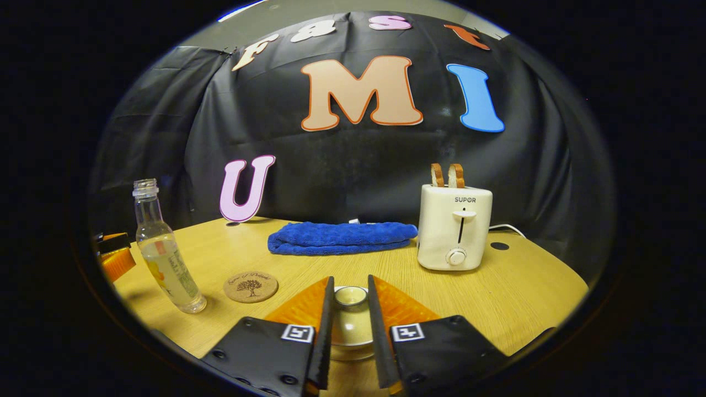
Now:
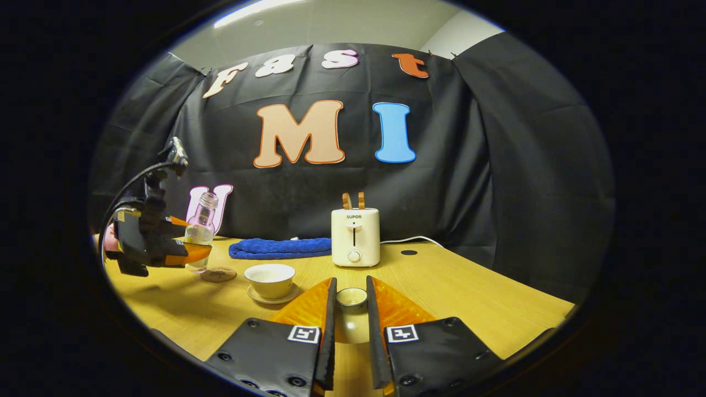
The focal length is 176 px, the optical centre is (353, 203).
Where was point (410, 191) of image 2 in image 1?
[501, 169]
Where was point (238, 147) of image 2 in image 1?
[280, 111]
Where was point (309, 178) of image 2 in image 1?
[375, 143]
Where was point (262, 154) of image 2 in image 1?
[313, 115]
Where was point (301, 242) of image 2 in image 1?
[367, 229]
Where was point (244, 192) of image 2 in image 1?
[290, 163]
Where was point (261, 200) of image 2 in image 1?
[312, 172]
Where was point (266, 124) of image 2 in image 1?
[314, 81]
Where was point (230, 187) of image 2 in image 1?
[272, 158]
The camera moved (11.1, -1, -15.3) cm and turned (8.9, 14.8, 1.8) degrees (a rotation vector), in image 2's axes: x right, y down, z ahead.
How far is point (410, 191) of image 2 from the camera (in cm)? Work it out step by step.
In image 1: (501, 169)
Lens distortion: too large to triangulate
Estimated depth: about 66.7 cm
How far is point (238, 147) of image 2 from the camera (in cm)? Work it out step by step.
In image 1: (280, 111)
Lens distortion: too large to triangulate
Estimated depth: about 67.5 cm
